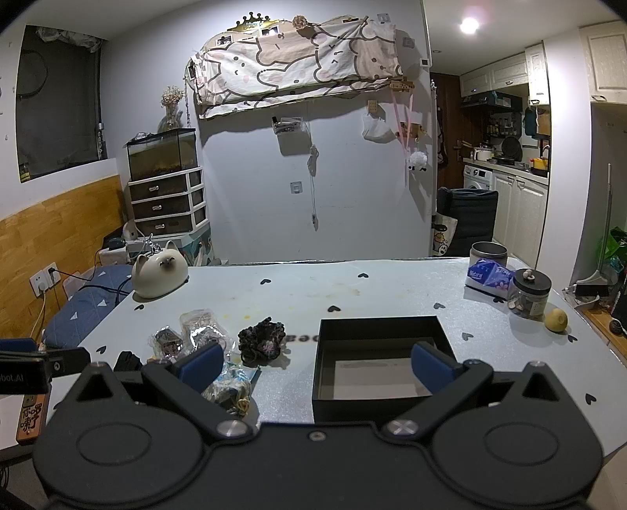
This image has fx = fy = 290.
Prompt: Along the viewing direction, how far away is point (x=459, y=122) (feet)?
Response: Around 9.5 ft.

Prompt: Find the distance between point (x=525, y=205) and the camera. In feet, please.
Response: Around 6.2 ft.

Prompt: So which is further, point (x=167, y=321) or point (x=147, y=299)?
Response: Point (x=147, y=299).

Prompt: How far does point (x=327, y=99) lie from the point of view of this shot (feet)?
Response: Around 3.8 ft.

Prompt: Measure point (x=167, y=321) to point (x=446, y=215), straight line. In feet, please.
Response: Around 4.5 ft.

Prompt: What depth does the camera see point (x=550, y=173) at (feet)?
Response: Around 4.9 ft.

Prompt: Judging from the image, how far is point (x=459, y=122) from point (x=525, y=205) (feet)?
Response: Around 5.3 ft.

Prompt: Please compute the straight-line distance between point (x=550, y=173) and point (x=327, y=99). In feet, please.
Response: Around 5.4 ft.

